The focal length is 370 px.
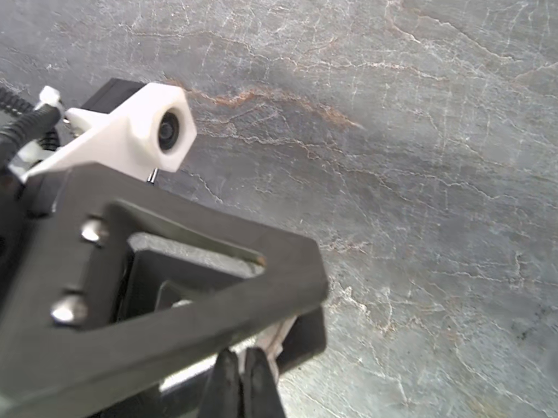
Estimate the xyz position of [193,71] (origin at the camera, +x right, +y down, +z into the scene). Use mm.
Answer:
(-75, -112, 303)

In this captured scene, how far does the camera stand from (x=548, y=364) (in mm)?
261

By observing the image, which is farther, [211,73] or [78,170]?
[211,73]

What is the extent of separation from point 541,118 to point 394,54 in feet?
0.356

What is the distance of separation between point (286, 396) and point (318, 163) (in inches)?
6.09

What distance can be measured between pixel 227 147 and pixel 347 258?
0.120 meters

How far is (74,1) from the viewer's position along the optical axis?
1.058 ft

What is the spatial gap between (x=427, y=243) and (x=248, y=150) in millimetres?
143

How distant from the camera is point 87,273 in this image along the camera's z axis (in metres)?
0.092

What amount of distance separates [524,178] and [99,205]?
278 millimetres

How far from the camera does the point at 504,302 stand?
267mm

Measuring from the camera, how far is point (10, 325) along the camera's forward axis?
0.259 ft

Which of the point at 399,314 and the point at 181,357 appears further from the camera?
the point at 399,314

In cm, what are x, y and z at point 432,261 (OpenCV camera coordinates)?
(10.3, 3.1, 27.2)

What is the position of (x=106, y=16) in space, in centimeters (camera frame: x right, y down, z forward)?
(-16.5, -17.2, 31.7)

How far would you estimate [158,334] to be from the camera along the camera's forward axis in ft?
0.281

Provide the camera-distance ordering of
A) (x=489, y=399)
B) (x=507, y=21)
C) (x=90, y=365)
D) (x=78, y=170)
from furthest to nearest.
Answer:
(x=507, y=21)
(x=489, y=399)
(x=78, y=170)
(x=90, y=365)

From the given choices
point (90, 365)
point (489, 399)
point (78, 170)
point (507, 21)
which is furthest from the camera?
point (507, 21)

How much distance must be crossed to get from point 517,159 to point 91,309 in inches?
11.24

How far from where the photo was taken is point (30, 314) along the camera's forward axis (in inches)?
3.21

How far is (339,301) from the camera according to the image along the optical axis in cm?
27.4

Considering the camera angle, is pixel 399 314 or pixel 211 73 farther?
pixel 211 73

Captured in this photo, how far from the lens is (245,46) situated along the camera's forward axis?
0.301 m
